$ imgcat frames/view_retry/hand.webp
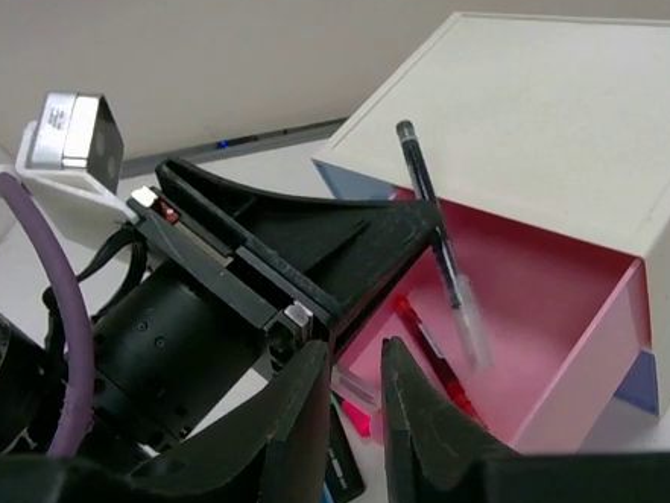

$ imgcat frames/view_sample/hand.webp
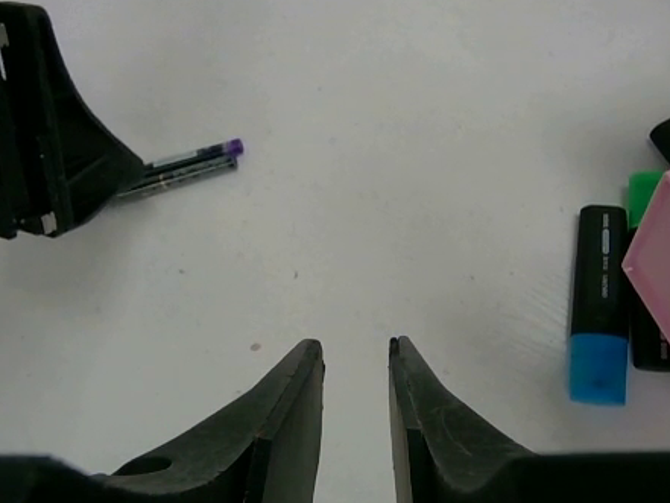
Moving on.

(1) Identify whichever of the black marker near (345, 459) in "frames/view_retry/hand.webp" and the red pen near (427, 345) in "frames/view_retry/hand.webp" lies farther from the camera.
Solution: It's the black marker.
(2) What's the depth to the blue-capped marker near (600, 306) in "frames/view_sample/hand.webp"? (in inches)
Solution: Looks like 11.3in.
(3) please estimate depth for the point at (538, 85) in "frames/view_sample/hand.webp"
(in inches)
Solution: Its depth is about 14.2in.
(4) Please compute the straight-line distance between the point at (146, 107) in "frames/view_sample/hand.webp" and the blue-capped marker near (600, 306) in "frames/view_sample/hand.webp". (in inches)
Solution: Around 12.6in, point to point.
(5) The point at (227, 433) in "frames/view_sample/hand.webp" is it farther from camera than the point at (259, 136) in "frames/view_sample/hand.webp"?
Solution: Nope.
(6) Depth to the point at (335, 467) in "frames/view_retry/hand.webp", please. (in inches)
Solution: Maybe 16.2in.
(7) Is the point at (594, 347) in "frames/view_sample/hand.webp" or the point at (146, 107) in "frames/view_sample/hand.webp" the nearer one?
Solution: The point at (594, 347) in "frames/view_sample/hand.webp" is closer to the camera.
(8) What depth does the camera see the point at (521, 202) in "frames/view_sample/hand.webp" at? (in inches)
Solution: Looks like 13.2in.
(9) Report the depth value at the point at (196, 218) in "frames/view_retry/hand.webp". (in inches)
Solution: About 9.7in from the camera.
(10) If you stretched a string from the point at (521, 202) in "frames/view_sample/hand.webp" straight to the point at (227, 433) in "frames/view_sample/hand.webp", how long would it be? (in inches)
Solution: I get 11.0in.
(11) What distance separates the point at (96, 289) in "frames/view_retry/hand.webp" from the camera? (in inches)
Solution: It's 28.1in away.
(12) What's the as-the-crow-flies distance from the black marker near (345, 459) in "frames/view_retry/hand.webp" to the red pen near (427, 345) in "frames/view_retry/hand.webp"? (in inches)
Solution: About 4.7in apart.
